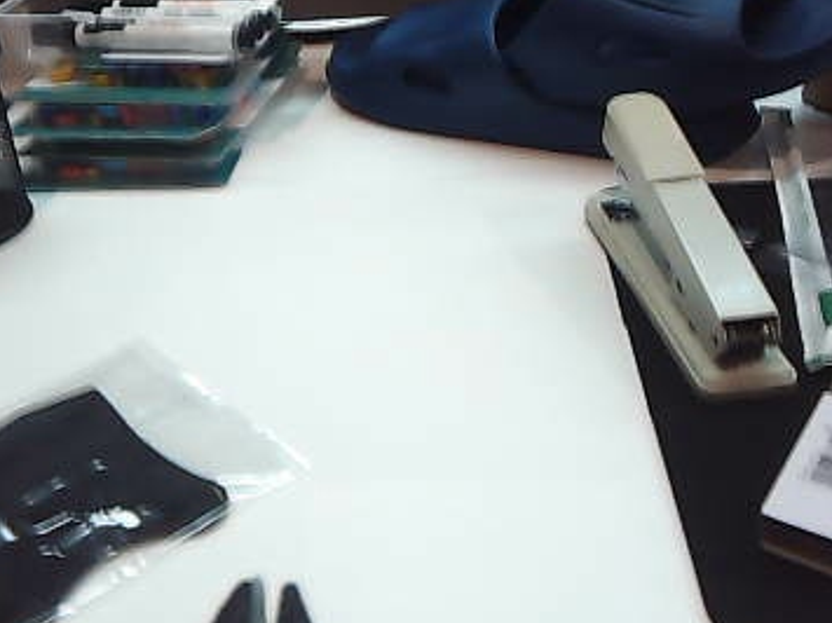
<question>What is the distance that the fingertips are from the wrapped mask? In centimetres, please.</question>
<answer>~30.9 centimetres.</answer>
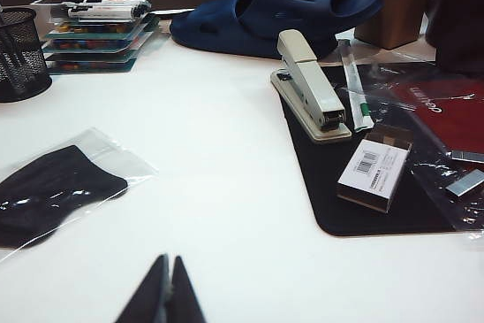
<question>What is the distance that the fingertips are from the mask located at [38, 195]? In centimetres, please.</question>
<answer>~29.0 centimetres.</answer>
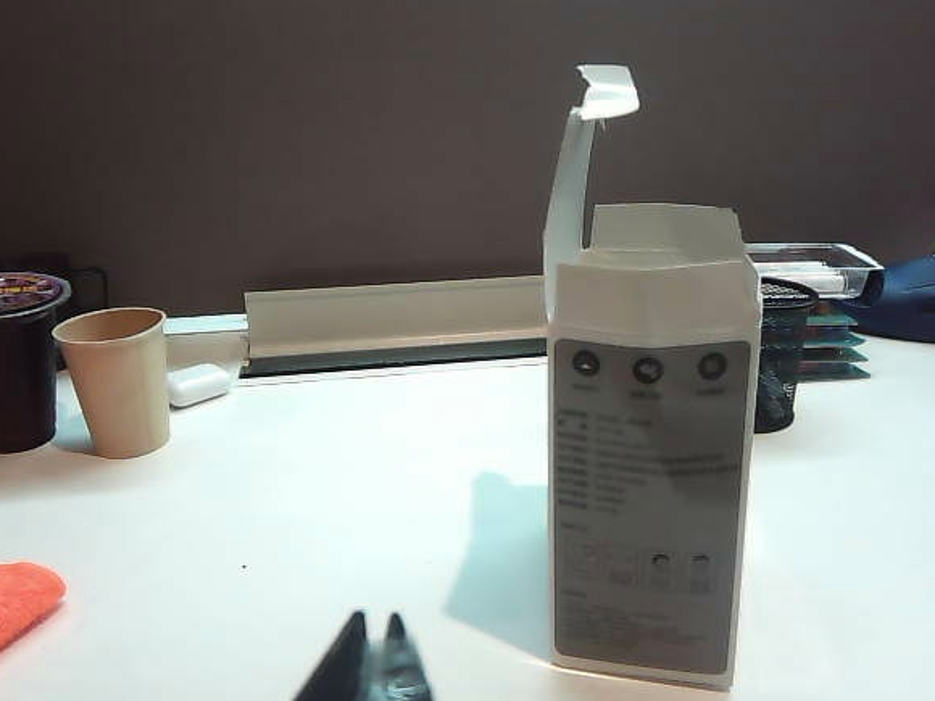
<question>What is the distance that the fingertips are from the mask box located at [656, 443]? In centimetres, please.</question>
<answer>~20.7 centimetres.</answer>
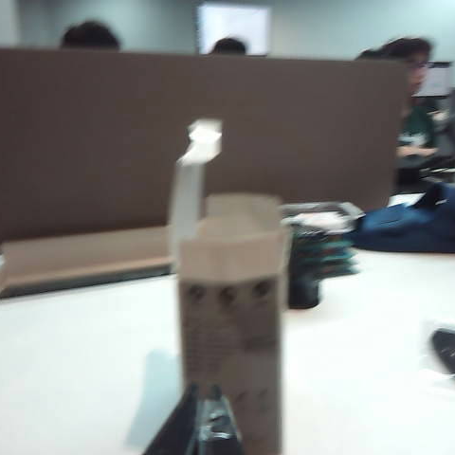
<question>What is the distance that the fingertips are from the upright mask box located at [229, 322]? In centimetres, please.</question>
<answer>~21.2 centimetres.</answer>
